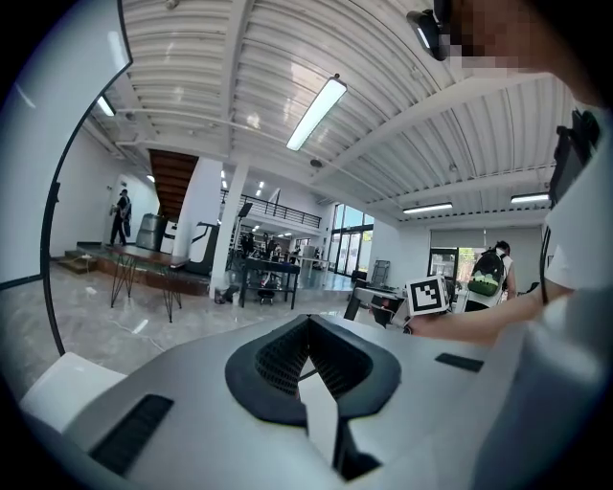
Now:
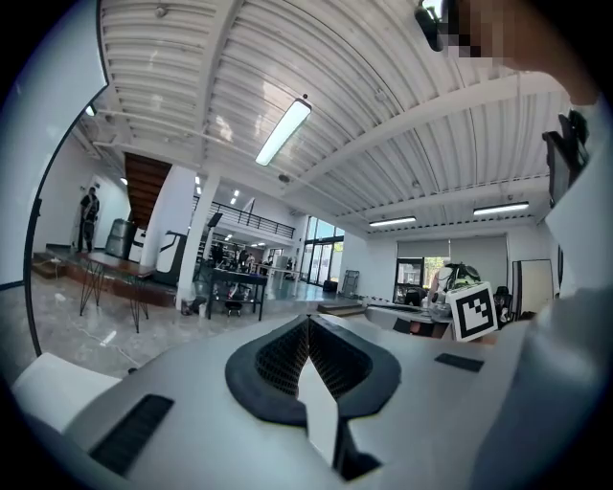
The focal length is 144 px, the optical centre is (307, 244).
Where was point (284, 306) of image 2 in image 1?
[315, 295]
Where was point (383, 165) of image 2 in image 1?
[420, 147]
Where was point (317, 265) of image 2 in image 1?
[345, 255]
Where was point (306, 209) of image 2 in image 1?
[337, 196]
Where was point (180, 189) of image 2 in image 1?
[208, 181]
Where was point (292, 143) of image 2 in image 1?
[324, 125]
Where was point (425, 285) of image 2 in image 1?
[458, 278]
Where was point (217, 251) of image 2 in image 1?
[247, 241]
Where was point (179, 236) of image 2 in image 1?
[211, 227]
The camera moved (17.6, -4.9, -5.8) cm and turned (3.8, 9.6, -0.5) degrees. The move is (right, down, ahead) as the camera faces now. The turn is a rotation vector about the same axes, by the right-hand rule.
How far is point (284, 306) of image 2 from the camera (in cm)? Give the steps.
Match in image 1: (315, 295)
Lens distortion: small
Corrected for the turn = (315, 295) rotated by (-3.8, -9.6, 0.5) degrees = (290, 306)
Shift in x = 290 - 284 = 6 px, too small to triangulate
Estimated depth ≈ 334.3 cm
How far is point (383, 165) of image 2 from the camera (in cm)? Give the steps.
Match in image 1: (420, 147)
Lens distortion: too large to triangulate
Estimated depth ≈ 199.4 cm
